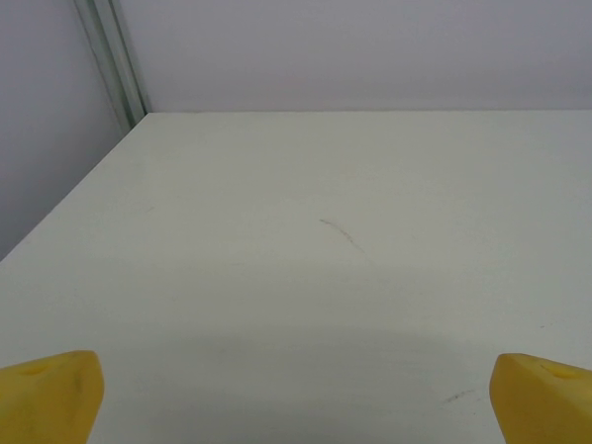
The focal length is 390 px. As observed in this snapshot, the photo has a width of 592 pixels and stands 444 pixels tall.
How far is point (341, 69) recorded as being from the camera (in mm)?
445

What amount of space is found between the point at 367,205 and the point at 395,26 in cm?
23.1

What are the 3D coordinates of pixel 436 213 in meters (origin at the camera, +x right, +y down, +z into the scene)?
(0.102, -0.006, 0.283)

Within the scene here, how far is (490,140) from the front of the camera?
0.359 meters

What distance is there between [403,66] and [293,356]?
359mm

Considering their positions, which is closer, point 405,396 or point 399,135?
point 405,396

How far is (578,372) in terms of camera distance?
0.078 m

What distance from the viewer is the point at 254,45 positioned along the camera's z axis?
439mm

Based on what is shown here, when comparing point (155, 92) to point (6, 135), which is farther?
point (155, 92)

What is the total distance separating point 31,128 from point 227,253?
0.853ft

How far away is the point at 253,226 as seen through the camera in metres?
0.284

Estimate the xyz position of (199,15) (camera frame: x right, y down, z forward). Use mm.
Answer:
(-106, -227, 425)

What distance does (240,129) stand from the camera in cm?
41.6

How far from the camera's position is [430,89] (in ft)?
1.467

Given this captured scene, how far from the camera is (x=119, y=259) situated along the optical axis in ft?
0.871

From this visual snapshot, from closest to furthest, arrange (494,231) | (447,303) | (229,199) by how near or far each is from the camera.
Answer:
(447,303), (494,231), (229,199)

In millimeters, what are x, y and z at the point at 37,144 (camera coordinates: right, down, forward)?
(-256, -76, 376)

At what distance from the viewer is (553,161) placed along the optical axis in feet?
1.068

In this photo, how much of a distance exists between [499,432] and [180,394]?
5.71 inches

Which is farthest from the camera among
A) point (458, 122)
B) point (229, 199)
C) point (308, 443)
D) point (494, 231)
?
point (458, 122)

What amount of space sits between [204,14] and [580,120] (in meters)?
0.400

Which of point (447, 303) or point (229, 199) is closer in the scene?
point (447, 303)

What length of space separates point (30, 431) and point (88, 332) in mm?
166
